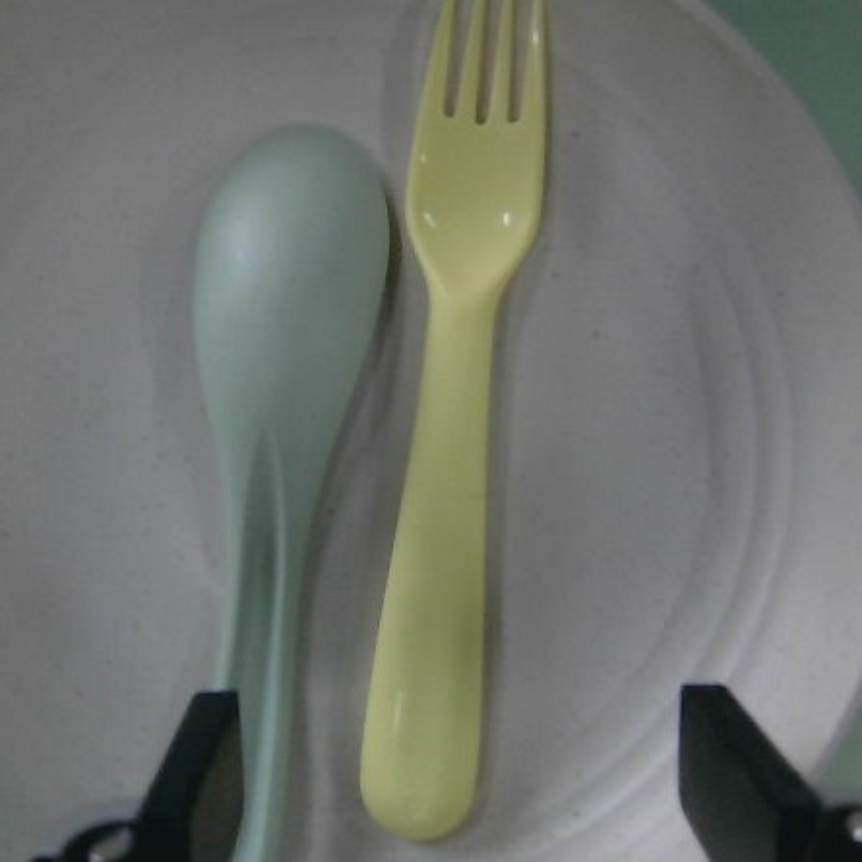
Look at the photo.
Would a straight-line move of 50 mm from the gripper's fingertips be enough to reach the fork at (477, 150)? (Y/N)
N
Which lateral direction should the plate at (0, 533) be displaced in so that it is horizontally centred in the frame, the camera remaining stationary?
right
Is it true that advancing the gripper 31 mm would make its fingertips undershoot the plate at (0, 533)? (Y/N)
N
